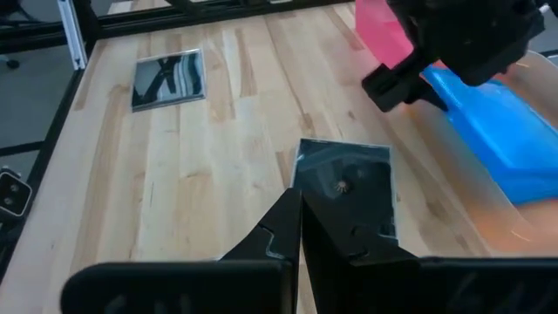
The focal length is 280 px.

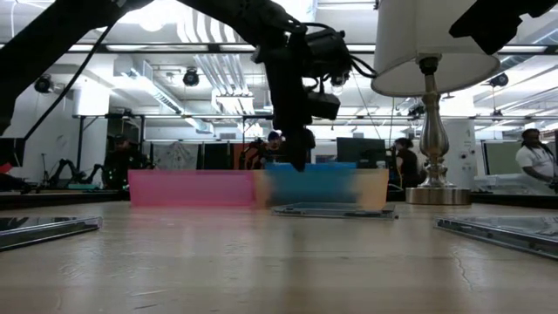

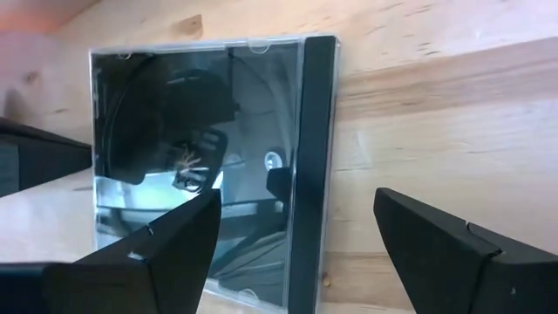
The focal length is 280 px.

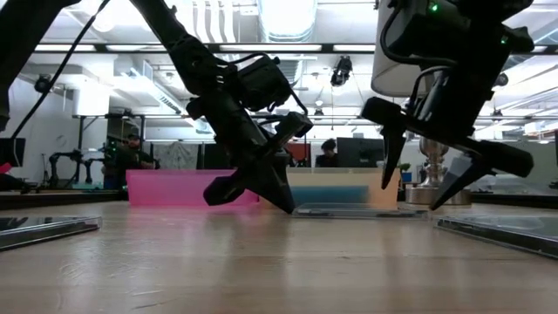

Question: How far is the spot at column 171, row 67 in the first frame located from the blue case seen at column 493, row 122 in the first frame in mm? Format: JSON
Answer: {"estimate_mm": 512}

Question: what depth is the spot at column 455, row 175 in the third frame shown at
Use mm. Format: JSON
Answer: {"estimate_mm": 105}

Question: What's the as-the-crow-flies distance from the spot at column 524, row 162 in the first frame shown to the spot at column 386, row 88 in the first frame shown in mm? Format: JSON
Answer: {"estimate_mm": 173}

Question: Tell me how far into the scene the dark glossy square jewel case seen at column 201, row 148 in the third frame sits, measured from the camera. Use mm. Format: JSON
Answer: {"estimate_mm": 146}

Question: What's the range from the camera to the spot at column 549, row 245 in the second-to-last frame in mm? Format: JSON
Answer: {"estimate_mm": 96}

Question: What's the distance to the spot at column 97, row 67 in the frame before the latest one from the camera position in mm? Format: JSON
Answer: {"estimate_mm": 170}

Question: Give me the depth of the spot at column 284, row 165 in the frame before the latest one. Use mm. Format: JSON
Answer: {"estimate_mm": 129}

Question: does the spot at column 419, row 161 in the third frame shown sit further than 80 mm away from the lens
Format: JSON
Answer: {"estimate": true}

